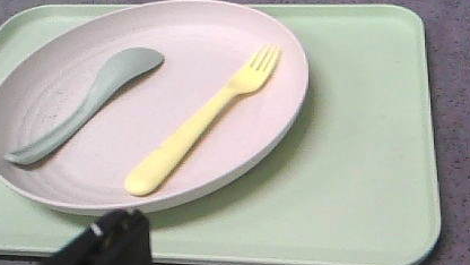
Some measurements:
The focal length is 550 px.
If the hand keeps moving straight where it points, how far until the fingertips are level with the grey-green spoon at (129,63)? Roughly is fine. ~31 cm.
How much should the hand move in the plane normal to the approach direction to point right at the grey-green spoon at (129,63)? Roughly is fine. 14 cm to the left, 6 cm down.
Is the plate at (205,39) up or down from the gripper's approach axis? Down.
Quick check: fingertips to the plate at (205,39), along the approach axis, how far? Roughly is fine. ~36 cm.
